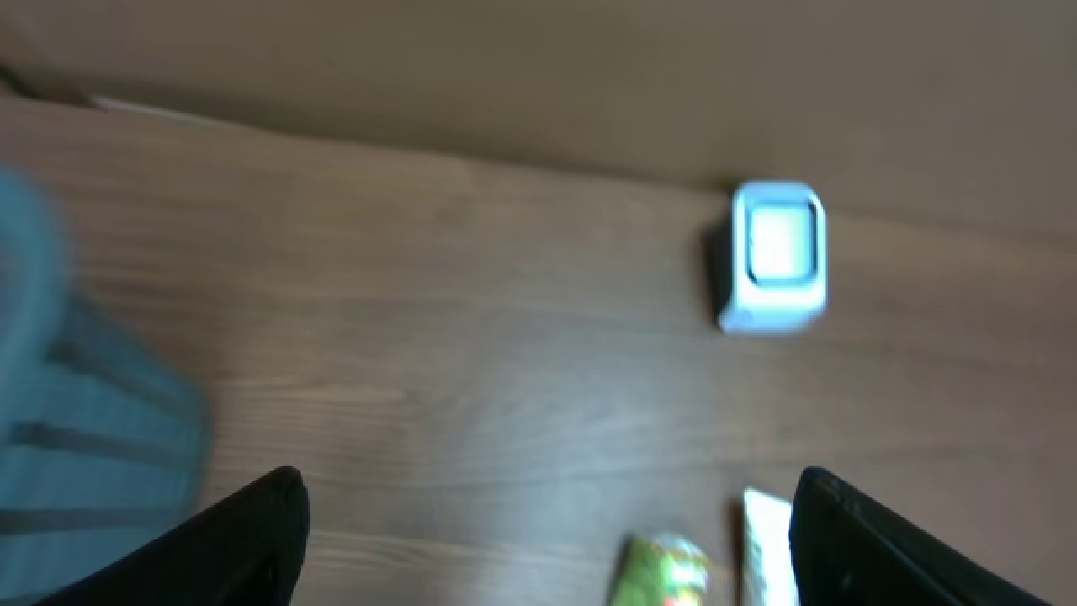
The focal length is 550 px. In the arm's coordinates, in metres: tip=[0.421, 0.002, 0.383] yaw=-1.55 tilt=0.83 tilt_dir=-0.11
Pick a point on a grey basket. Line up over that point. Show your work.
Grey basket: pixel (106, 435)
Spot straight below the gripper: (472, 507)
Error right in the picture ≈ -0.201 m
Error up in the picture ≈ 0.033 m
Picture right, in the arm's axes = (cos(yaw), sin(yaw)) = (cos(-1.55), sin(-1.55)) = (0.021, -1.000)
Picture up, in the arm's axes = (-sin(yaw), cos(yaw)) = (1.000, 0.021)
Move = error right × picture right + error up × picture up = -0.201 × (0.021, -1.000) + 0.033 × (1.000, 0.021) = (0.029, 0.202) m
Target = tip + move = (0.421, 0.002) + (0.029, 0.202) = (0.450, 0.204) m
Distance to move = √(0.029² + 0.202²) = 0.204 m
Lined up to begin with (within 0.02 m)? 0.204 ≥ 0.02, so no
